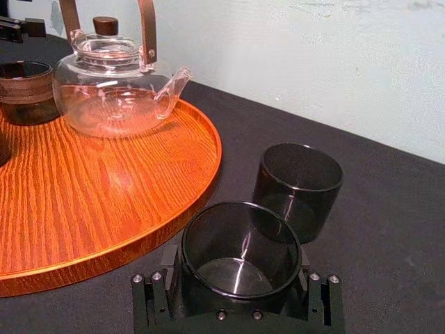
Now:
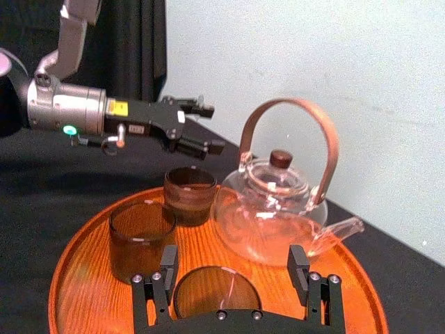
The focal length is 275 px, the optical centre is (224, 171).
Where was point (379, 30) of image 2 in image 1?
out of view
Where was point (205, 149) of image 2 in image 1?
[16, 26]
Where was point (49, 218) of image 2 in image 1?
out of view
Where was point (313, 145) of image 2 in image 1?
[173, 29]
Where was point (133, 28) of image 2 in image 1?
out of view
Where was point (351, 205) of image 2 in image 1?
[218, 83]
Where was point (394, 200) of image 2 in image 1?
[248, 66]
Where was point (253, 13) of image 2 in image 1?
out of view
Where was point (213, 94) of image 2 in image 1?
out of view
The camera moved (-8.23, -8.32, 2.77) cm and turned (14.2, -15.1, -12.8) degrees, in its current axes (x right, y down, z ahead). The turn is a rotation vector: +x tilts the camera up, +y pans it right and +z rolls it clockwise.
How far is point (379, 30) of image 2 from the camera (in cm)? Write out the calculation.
In image 1: out of view, so can't triangulate
Estimated depth ≈ 41.8 cm
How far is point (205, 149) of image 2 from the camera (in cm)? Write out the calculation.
In image 1: (16, 26)
Lens distortion: small
Without the rotation = (16, 26) rotated by (-14.2, 15.1, 12.8) degrees = (147, 91)
Disparity in x = 147 - 205 = -58 px
Pixels from centre = 147 - 224 = -77 px
Depth = (focal length * move right - pixels from centre * move ahead) / disparity = (275 * (-8.23) - (-77) * 2.77) / (-58) = (-2263.25 - (-213.29)) / (-58) = -2049.96 / (-58) = 35.3 cm
